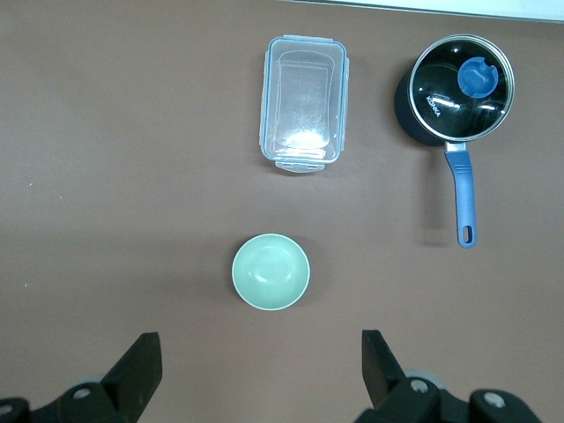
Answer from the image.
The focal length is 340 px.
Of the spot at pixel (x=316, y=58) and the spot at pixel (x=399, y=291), the spot at pixel (x=316, y=58) is higher.
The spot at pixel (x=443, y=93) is 2 inches above the table.
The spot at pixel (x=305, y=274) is 1 inch above the table.
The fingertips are 19 inches off the table.
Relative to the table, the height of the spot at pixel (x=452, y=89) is 2 inches.
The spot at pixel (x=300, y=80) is 1 inch above the table.
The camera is 25 inches above the table.
